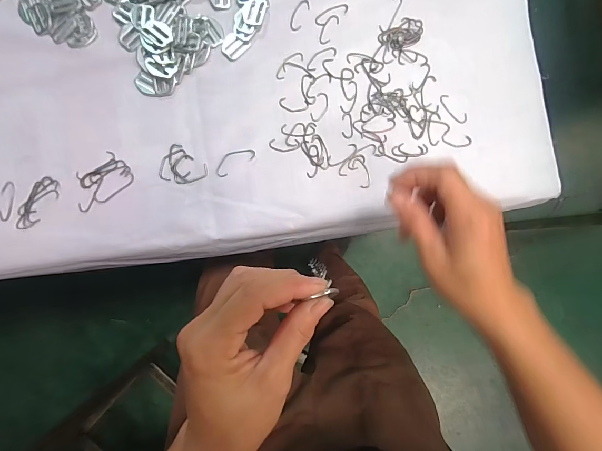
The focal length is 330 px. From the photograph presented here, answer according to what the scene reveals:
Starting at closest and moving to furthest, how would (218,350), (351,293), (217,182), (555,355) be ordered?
(218,350)
(555,355)
(217,182)
(351,293)

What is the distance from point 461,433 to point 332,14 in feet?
4.05

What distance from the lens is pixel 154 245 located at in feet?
1.17

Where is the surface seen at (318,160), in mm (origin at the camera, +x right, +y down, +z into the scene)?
(20, -71, 355)

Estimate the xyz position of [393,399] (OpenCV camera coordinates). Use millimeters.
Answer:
(129, 241, 461)

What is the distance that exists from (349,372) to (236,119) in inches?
15.45

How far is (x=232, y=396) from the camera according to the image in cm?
17.8

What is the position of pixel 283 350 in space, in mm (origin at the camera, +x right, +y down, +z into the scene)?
(-9, 71, 190)

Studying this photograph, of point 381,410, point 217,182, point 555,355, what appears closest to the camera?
point 555,355

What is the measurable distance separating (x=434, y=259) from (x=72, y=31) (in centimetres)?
43.0

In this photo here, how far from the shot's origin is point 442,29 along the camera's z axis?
36.3 cm

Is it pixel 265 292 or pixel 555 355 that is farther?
pixel 555 355

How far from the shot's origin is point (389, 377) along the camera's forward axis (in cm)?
50.2

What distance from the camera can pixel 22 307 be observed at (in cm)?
115.2

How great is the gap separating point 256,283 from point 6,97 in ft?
1.25

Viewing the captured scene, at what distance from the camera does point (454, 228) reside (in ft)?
0.72

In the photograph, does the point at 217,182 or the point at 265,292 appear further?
the point at 217,182

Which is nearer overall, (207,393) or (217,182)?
(207,393)

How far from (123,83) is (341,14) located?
9.83 inches

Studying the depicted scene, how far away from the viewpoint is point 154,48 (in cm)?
34.8

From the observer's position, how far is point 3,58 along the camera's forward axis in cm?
35.9

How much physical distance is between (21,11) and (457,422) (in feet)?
4.53

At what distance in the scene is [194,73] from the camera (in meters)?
0.36
